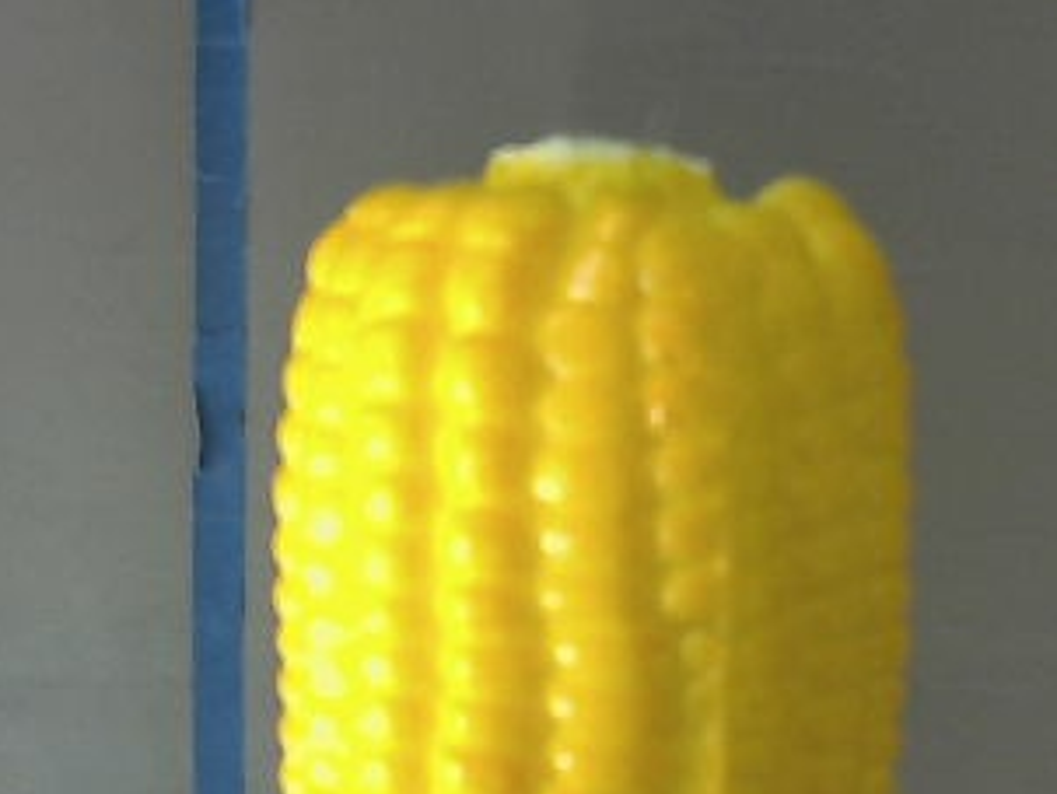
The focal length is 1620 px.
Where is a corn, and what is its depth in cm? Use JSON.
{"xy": [593, 484], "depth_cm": 11.4}
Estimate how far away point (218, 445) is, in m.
0.32
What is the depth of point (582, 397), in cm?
11.4
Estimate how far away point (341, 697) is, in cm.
12.4
